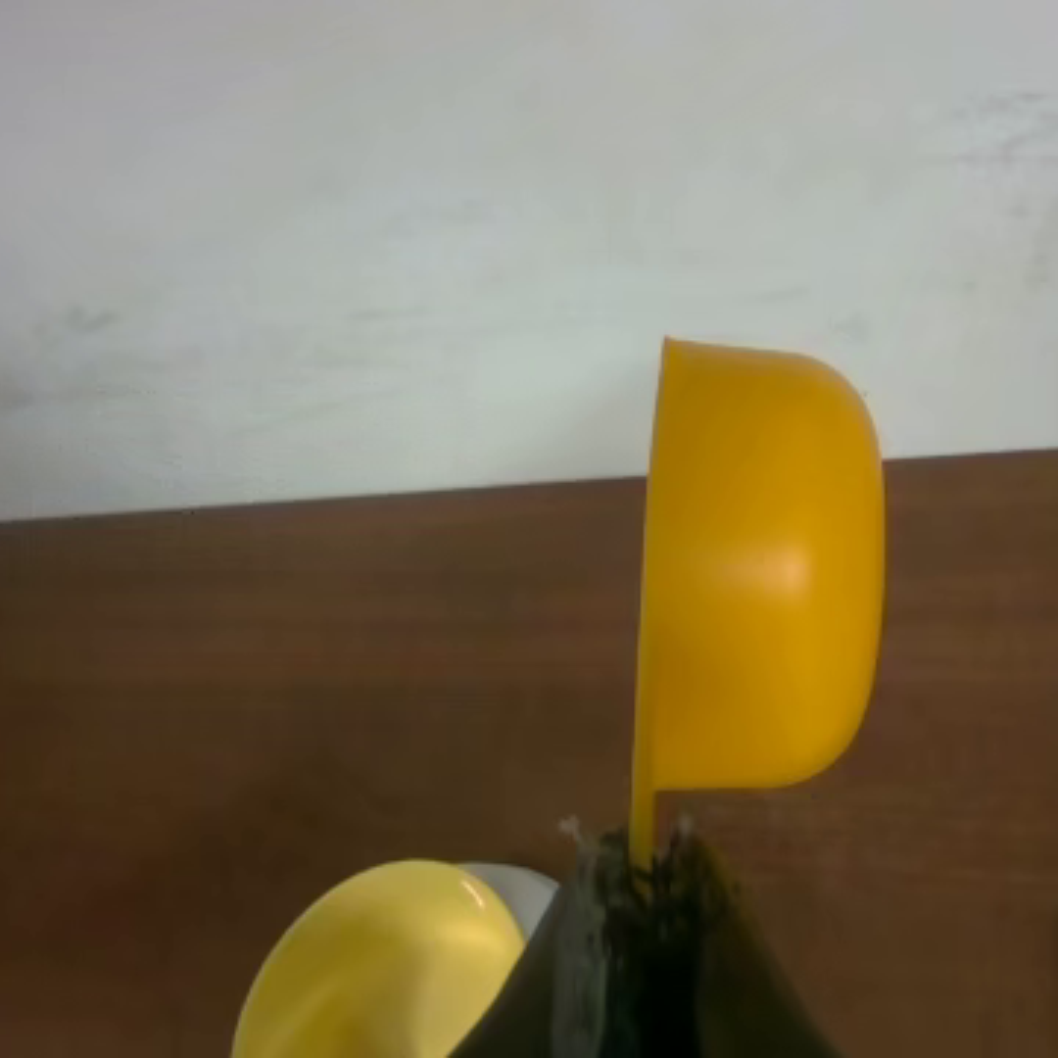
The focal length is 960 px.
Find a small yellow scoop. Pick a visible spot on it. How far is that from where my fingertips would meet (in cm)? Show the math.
Where the fingertips would meet: at (660, 877), depth ≈ 9.5 cm
Small yellow scoop: at (765, 509), depth ≈ 10.2 cm
Forward = object depth - fingertip depth = 10.2 - 9.5 = 0.7 cm
Right of the fingertips ≈ 1.1 cm
Down from the fingertips ≈ -3.7 cm
Distance = sqrt(forward^2 + right^2 + down^2) = sqrt(0.7^2 + 1.1^2 + (-3.7)^2) = 3.9 cm
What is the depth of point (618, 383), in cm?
55.1
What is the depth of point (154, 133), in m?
0.47
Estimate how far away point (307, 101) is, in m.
0.45
